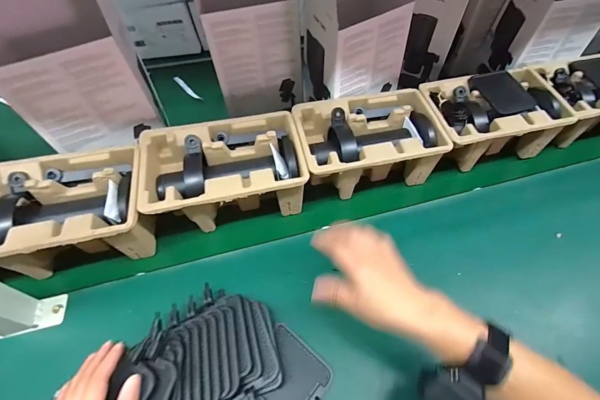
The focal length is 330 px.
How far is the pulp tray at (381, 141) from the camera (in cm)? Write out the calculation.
Edge pixels: (304, 154), (444, 125)
True size ≈ 24.5 cm
Size in pixels = √((444 - 304)² + (154 - 125)²) = 143 px
Depth = focal length × true size / size in pixels = 330 × 24.5 / 143 = 56.5 cm
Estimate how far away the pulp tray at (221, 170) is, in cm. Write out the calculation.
Edge pixels: (137, 189), (306, 165)
True size ≈ 26.8 cm
Size in pixels = √((306 - 137)² + (189 - 165)²) = 171 px
Depth = focal length × true size / size in pixels = 330 × 26.8 / 171 = 51.7 cm
